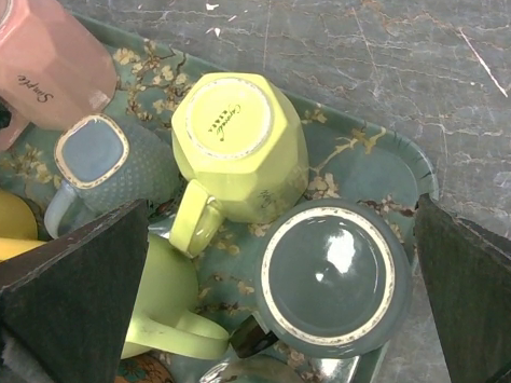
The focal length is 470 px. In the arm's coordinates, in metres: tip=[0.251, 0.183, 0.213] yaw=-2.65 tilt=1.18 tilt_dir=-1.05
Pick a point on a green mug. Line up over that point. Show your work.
Green mug: pixel (168, 329)
Spot straight below the gripper: (296, 243)
Gap right in the image ~ -0.071 m
Gap up in the image ~ -0.045 m
Image right, in the arm's axes = (cos(yaw), sin(yaw)) = (cos(-2.65), sin(-2.65)) = (-0.882, -0.472)
Image up, in the arm's axes = (-sin(yaw), cos(yaw)) = (0.472, -0.882)
Move = gap right * image right + gap up * image up = -0.071 * (-0.882, -0.472) + (-0.045) * (0.472, -0.882) = (0.041, 0.073) m
New position = tip + move = (0.251, 0.183) + (0.041, 0.073) = (0.292, 0.256) m
Length of the move = sqrt(0.041**2 + 0.073**2) = 0.084 m
Lined up before moving (within 0.02 m)? 0.084 >= 0.02, so no
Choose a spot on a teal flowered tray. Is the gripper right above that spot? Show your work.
Teal flowered tray: pixel (359, 149)
Spot straight below the gripper: (296, 243)
Gap right in the image ~ 0.044 m
Gap up in the image ~ 0.081 m
Image right, in the arm's axes = (cos(yaw), sin(yaw)) = (cos(-2.65), sin(-2.65)) = (-0.882, -0.472)
Image up, in the arm's axes = (-sin(yaw), cos(yaw)) = (0.472, -0.882)
Move = gap right * image right + gap up * image up = 0.044 * (-0.882, -0.472) + 0.081 * (0.472, -0.882) = (-0.001, -0.092) m
New position = tip + move = (0.251, 0.183) + (-0.001, -0.092) = (0.250, 0.091) m
Length of the move = sqrt((-0.001)**2 + (-0.092)**2) = 0.092 m
Lined up (within 0.02 m)? 0.092 >= 0.02, so no
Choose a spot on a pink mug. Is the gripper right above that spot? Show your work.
Pink mug: pixel (35, 56)
Spot straight below the gripper: (296, 243)
Gap right in the image ~ -0.164 m
Gap up in the image ~ 0.119 m
Image right, in the arm's axes = (cos(yaw), sin(yaw)) = (cos(-2.65), sin(-2.65)) = (-0.882, -0.472)
Image up, in the arm's axes = (-sin(yaw), cos(yaw)) = (0.472, -0.882)
Move = gap right * image right + gap up * image up = -0.164 * (-0.882, -0.472) + 0.119 * (0.472, -0.882) = (0.201, -0.028) m
New position = tip + move = (0.251, 0.183) + (0.201, -0.028) = (0.452, 0.155) m
Length of the move = sqrt(0.201**2 + (-0.028)**2) = 0.203 m
Lined up (within 0.02 m)? 0.203 >= 0.02, so no
